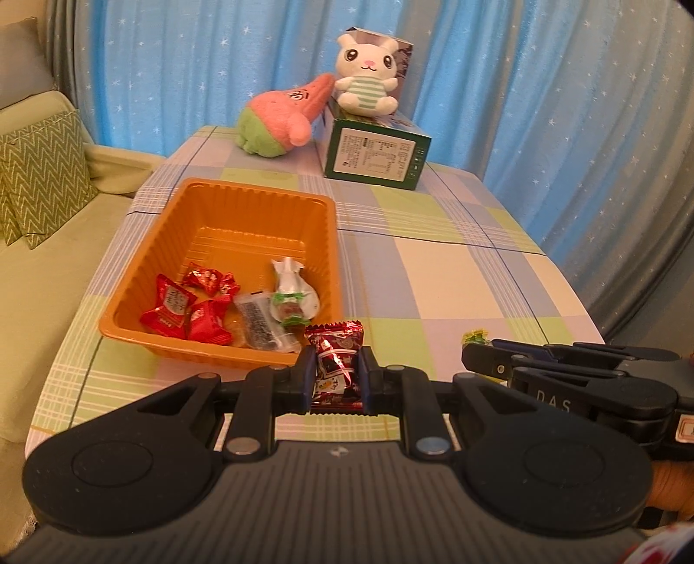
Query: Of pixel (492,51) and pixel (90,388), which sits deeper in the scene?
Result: Pixel (492,51), it's more distant.
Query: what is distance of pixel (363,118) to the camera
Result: Roughly 58.4 cm from the viewpoint.
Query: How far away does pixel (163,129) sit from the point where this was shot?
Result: I'd estimate 102.9 cm.
